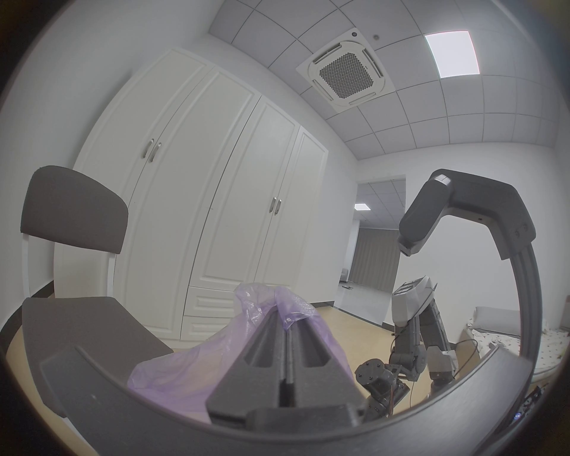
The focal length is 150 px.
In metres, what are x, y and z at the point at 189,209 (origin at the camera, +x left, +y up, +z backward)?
(0.490, 0.101, -0.714)

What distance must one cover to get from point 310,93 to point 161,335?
9.739ft

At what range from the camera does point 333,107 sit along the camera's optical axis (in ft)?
6.027

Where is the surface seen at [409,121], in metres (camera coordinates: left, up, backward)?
(-1.800, 1.552, -1.538)

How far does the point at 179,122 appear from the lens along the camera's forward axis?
2.024 feet

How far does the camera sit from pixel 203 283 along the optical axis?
2.540 ft

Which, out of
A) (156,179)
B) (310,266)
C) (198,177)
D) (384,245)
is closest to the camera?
(156,179)

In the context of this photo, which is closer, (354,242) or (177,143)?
(177,143)

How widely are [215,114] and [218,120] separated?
4.3cm

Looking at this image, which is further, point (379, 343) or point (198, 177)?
point (379, 343)

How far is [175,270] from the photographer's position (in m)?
0.680

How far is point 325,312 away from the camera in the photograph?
2.172 metres

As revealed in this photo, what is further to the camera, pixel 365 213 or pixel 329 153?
pixel 365 213

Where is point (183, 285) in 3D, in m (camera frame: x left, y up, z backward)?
(0.545, -0.304, -0.704)

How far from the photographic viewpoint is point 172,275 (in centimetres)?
66.8

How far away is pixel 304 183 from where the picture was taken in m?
1.199

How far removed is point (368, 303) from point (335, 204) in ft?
8.408

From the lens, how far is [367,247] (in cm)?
563.5

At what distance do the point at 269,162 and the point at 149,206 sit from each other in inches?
29.91

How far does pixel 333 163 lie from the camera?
234.9 centimetres

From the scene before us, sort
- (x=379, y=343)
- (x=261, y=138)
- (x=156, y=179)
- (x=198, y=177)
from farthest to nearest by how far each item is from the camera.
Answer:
(x=379, y=343), (x=261, y=138), (x=198, y=177), (x=156, y=179)

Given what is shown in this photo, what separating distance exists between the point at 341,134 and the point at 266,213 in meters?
2.362

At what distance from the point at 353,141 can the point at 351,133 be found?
0.675 feet
